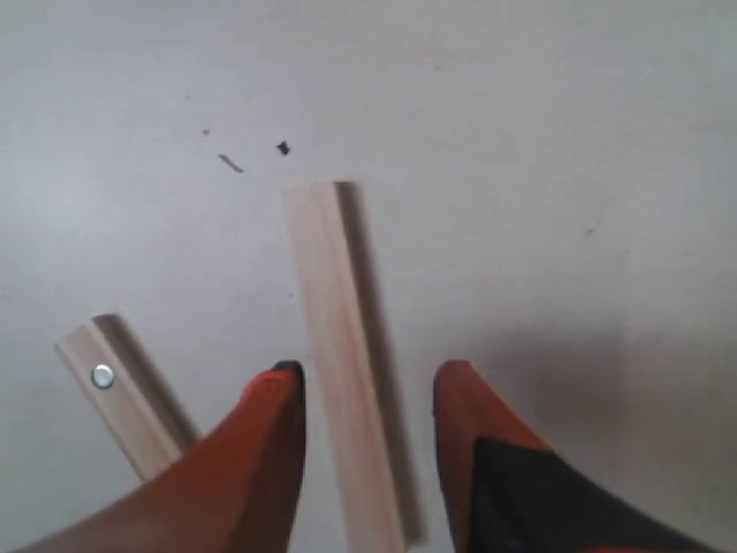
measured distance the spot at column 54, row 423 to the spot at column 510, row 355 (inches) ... 6
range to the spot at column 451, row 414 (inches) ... 4
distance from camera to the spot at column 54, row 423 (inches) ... 7
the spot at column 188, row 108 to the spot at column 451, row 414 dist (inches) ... 5
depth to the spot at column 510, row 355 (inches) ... 6
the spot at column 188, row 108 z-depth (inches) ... 7
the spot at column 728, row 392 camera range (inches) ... 6
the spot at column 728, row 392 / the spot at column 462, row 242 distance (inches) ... 3
